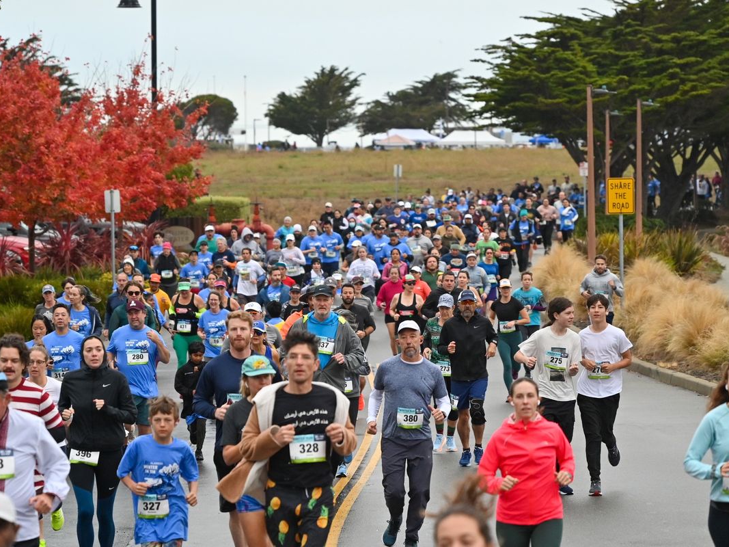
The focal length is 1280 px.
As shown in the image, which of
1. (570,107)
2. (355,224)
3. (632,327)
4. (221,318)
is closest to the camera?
(221,318)

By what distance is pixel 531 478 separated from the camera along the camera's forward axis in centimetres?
785

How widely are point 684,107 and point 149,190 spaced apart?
24088mm

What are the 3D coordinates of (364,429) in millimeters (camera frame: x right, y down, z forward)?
(0, 1911, 15689)

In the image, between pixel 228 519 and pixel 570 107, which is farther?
pixel 570 107

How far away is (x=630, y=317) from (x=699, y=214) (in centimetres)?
3346

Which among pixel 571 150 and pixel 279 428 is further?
pixel 571 150

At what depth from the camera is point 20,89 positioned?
26.0 m

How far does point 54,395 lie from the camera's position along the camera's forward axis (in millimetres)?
10829

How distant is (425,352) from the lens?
1308 cm

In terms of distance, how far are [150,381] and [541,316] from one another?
43.6 ft

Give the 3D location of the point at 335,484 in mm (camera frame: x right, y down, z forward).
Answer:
(-287, 2059, 12513)

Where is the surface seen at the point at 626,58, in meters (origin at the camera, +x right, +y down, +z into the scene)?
(10.07, -8.25, 49.31)

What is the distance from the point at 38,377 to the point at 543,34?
148 feet

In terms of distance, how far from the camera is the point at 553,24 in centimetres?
5410

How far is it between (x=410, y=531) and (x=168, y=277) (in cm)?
1482

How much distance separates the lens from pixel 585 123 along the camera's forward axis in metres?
50.0

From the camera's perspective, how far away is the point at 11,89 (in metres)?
25.5

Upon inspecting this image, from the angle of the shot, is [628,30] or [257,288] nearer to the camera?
[257,288]

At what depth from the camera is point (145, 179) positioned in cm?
3350

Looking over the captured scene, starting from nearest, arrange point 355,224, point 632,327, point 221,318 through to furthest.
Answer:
point 221,318 → point 632,327 → point 355,224

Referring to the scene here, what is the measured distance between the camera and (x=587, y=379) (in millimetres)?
12057

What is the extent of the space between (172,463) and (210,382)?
1151 mm
